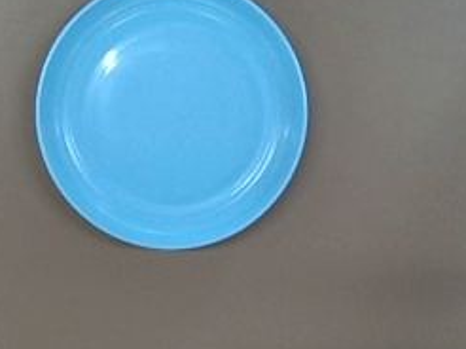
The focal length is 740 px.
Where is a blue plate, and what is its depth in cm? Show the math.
Position in the image: (171, 112)
Opposite edges: (74, 16), (267, 209)
Span in the image = √((267 - 74)² + (209 - 16)²) = 273 px
Physical span ≈ 20.2 cm
Depth = focal length · physical span / span in the image = 740 · 20.2 / 273 = 54.8 cm
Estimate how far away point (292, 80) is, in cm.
54.0
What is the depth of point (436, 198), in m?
0.569
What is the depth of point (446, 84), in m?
0.555
